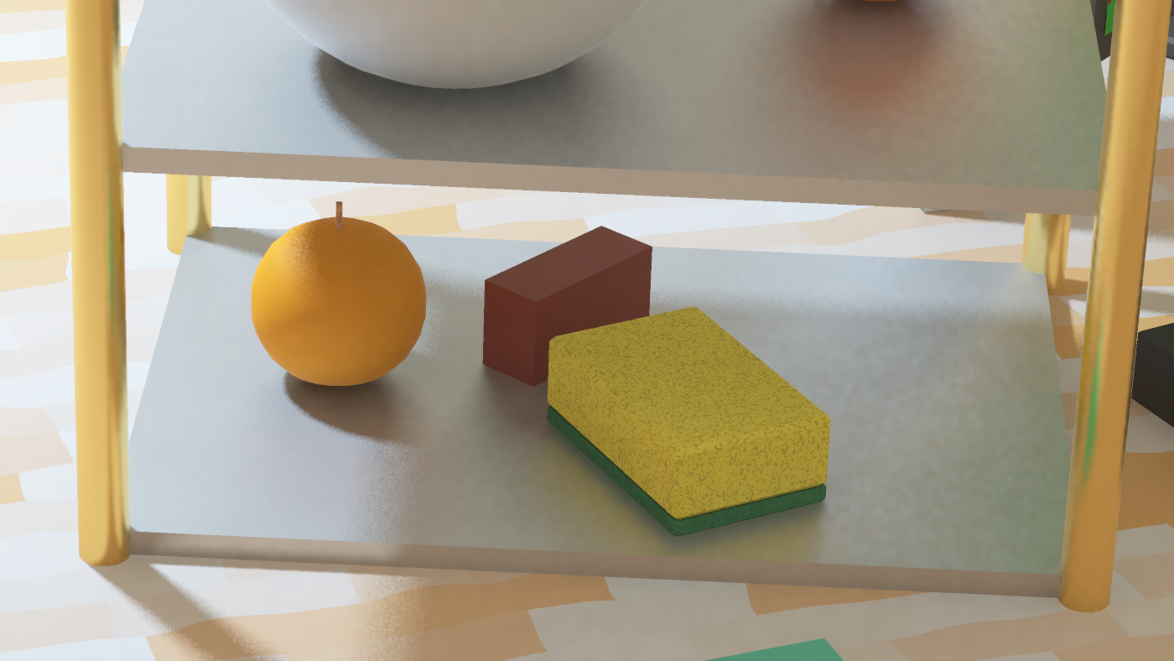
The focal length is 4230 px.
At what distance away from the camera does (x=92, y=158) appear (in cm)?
135.3

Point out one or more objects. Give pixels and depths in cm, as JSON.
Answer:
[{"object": "sponge", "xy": [688, 420], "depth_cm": 143.7}]

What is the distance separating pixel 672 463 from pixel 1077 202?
16.8 centimetres

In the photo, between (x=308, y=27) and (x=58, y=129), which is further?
(x=58, y=129)

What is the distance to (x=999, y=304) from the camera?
5.248ft

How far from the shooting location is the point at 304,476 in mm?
1463

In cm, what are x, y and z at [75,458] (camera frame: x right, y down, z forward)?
(-18.0, 4.5, 148.8)

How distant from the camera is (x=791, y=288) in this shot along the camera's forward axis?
1.606 m

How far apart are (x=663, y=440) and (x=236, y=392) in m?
0.177

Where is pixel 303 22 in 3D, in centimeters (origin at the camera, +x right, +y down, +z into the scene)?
(-9.3, -10.1, 138.4)

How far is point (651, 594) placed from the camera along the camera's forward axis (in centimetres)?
141.7

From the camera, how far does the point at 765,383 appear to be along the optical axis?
1.463m

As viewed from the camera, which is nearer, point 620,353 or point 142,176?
point 620,353

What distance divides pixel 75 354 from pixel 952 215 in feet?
1.432

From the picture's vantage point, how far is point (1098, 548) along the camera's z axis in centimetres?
140.5

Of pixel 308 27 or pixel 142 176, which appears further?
pixel 142 176

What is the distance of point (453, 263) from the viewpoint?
1.615 meters

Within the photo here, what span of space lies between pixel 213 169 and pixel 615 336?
0.191 metres
